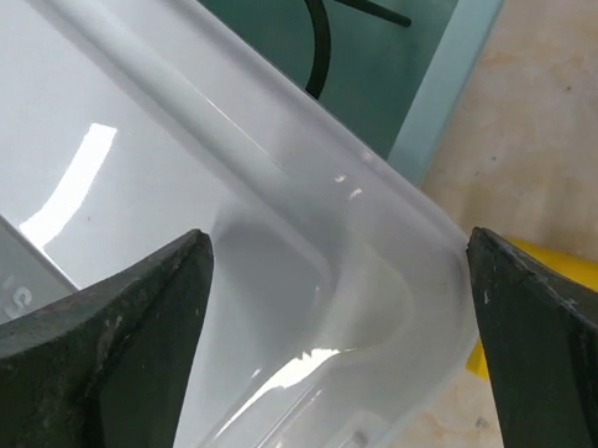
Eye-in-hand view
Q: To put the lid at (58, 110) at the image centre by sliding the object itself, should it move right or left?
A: right
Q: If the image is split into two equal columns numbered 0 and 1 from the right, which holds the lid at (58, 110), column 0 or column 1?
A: column 1
